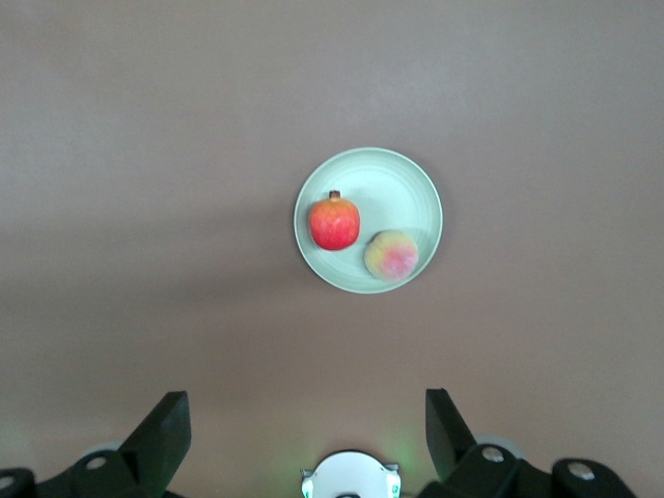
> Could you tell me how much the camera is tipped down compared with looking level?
Approx. 75 degrees
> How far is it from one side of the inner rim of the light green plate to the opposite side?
Approx. 8.4 inches
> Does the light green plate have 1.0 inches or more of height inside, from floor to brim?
No
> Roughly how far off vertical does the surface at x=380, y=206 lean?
Approx. 89 degrees
